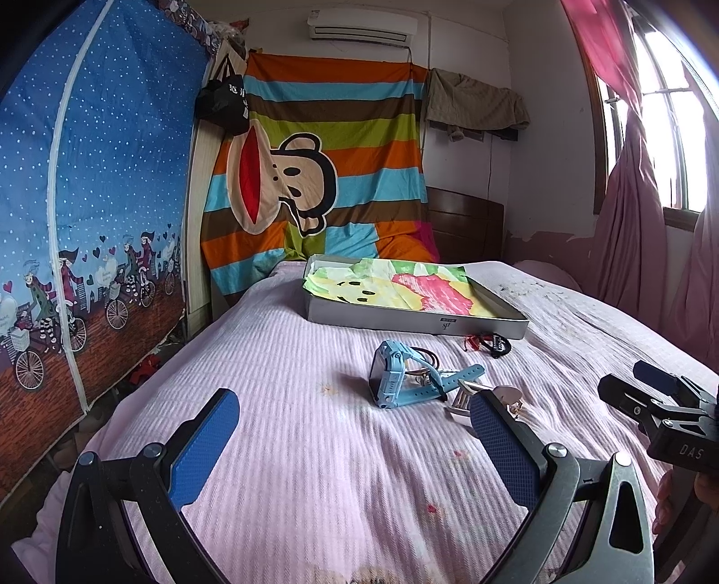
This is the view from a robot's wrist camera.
In camera coordinates, the grey shallow box at x=418, y=320 has a depth of 34.5cm.
Measured point to point, the grey shallow box at x=418, y=320 and point x=127, y=212 are 88.1cm apart.
From where the picture was taken, point x=151, y=497 is about 4.2cm away.
Point x=265, y=184 is at a depth of 130.8cm.
The difference in camera distance, point x=426, y=100 minus point x=304, y=427, is 129.0cm.
In this image, the depth of point x=127, y=212 is roughly 59.3cm.
